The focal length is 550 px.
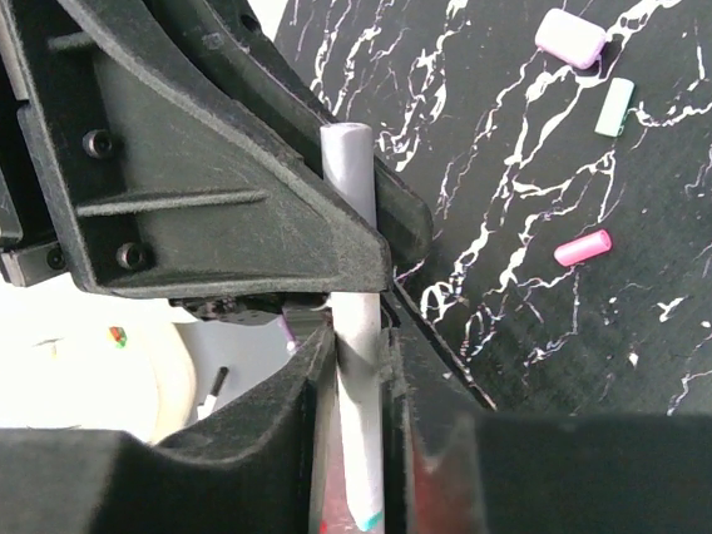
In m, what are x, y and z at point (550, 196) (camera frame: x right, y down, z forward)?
(0.123, -0.045, 0.336)

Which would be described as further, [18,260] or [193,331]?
[193,331]

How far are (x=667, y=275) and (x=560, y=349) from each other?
0.078 metres

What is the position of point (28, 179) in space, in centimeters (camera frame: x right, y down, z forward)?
(-8.5, -2.3, 14.6)

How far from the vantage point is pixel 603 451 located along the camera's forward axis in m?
0.031

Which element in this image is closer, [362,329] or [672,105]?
[362,329]

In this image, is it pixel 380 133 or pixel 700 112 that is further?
pixel 380 133

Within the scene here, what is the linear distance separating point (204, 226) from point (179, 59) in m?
0.039

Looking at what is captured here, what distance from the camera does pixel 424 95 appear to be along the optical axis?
0.427 metres

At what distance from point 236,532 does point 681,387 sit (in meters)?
0.282

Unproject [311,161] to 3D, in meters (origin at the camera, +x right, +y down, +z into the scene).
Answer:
(-0.011, -0.027, 0.140)

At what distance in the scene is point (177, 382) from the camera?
0.746 m

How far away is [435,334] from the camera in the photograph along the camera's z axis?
41.4cm

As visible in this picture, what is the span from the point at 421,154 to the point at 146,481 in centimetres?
40.5

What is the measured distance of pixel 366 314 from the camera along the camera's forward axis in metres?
0.136

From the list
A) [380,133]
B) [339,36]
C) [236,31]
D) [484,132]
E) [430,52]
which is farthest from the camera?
[339,36]

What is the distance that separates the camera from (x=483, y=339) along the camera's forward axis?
377 mm

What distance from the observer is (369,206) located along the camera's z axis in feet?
0.422

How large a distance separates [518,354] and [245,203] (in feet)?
0.882

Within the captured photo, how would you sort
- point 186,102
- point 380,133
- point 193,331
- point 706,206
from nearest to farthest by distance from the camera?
point 186,102 → point 706,206 → point 380,133 → point 193,331

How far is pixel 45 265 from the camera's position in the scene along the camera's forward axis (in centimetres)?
14.7

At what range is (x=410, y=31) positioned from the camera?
441 millimetres

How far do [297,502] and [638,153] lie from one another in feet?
0.900
